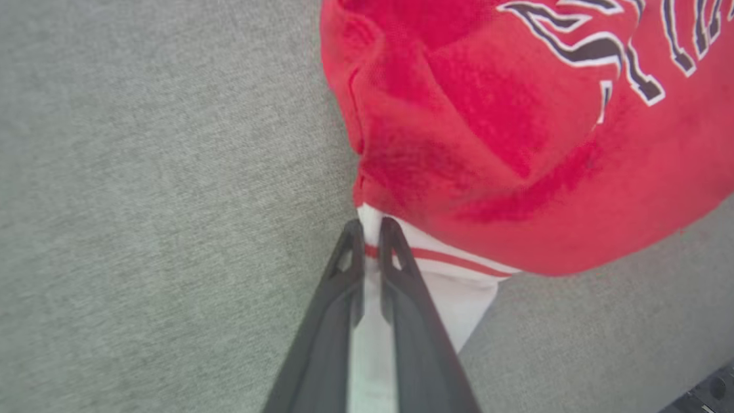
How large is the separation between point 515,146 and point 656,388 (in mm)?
148

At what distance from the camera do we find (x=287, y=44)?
0.141 m

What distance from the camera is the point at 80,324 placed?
12.2cm

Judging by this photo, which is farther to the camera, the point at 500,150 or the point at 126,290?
the point at 126,290

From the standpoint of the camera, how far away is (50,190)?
128mm

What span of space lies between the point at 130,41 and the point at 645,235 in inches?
9.31

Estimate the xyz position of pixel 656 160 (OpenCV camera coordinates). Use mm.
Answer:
(121, -19, 124)

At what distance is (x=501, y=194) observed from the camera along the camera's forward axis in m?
0.108

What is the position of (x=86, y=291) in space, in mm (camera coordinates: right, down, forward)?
(-107, 32, 124)

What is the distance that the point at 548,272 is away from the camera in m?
0.128

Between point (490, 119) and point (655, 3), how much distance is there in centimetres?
10.7

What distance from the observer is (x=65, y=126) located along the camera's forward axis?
13.2cm

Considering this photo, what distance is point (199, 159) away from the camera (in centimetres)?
13.2

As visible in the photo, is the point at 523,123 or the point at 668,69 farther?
the point at 668,69

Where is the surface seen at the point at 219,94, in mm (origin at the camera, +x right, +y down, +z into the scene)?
(-62, -47, 136)

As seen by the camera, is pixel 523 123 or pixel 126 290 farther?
pixel 126 290

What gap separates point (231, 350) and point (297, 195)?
0.065 m

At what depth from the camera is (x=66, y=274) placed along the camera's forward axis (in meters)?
0.124

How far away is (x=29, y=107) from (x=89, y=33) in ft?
0.131

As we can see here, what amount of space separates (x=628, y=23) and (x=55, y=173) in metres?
0.230

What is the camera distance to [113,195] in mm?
129
